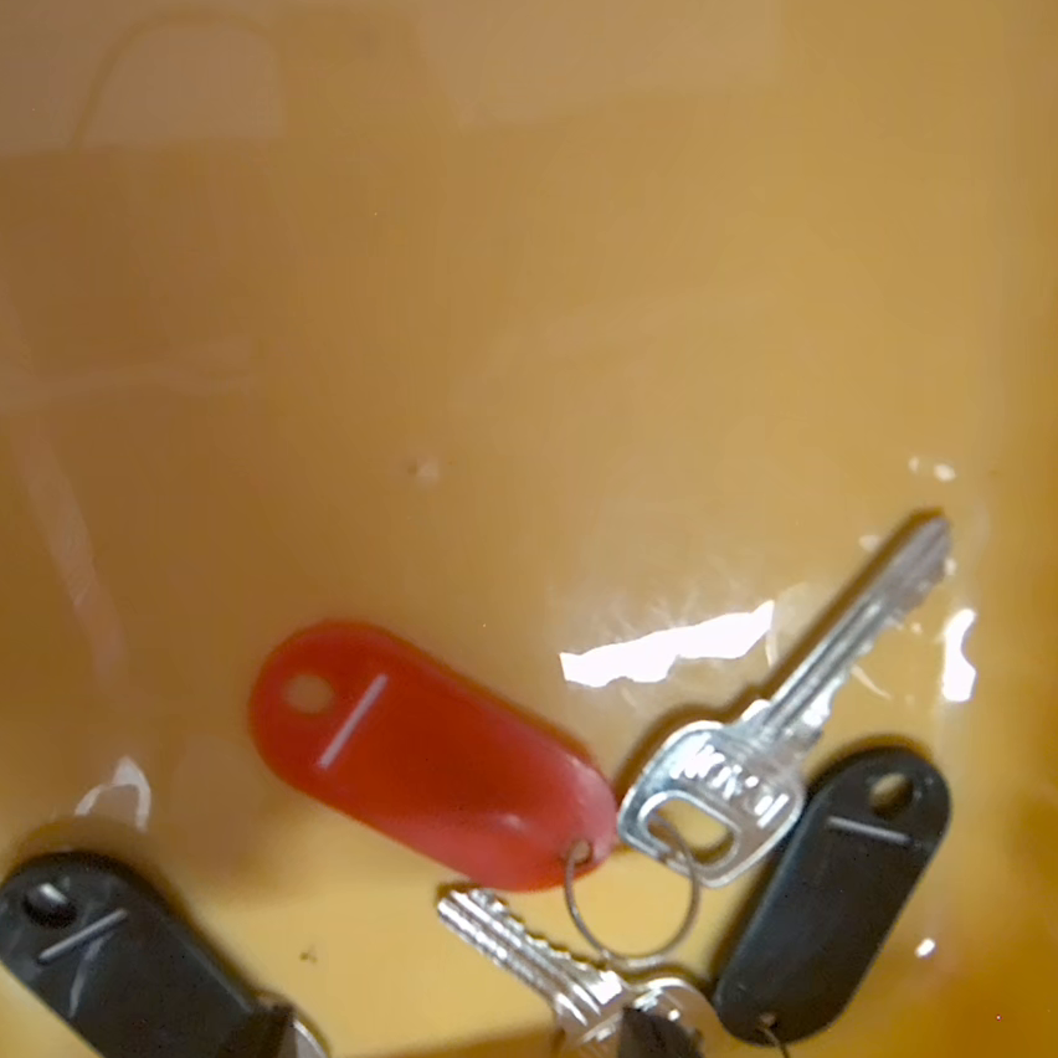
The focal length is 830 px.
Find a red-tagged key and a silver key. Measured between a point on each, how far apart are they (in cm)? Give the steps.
Red-tagged key: pixel (376, 732), depth ≈ 10.1 cm
Silver key: pixel (724, 768), depth ≈ 10.8 cm
Gap in the image plane ≈ 4.5 cm
Depth gap = 10.8 − 10.1 = 0.7 cm
Total distance = √(gap in the image plane² + depth gap²) = √(4.5² + 0.7²) = 4.6 cm
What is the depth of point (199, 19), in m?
0.07
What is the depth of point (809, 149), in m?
0.08
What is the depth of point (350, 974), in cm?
11.8
